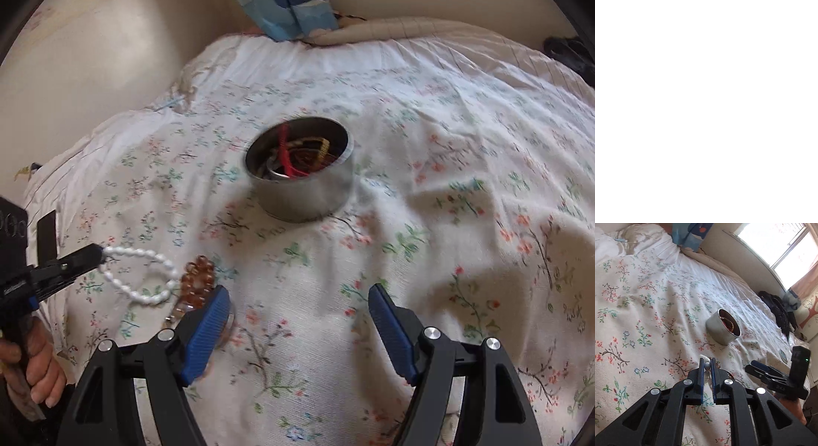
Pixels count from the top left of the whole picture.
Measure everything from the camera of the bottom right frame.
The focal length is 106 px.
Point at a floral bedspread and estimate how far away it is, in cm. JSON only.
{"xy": [629, 308], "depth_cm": 15.3}
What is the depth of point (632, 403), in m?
0.088
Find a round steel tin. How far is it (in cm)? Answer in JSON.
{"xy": [723, 330], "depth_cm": 26.2}
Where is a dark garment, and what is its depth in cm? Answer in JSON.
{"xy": [780, 311], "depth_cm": 92.2}
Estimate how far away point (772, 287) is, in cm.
111.1
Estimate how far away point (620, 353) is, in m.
0.110
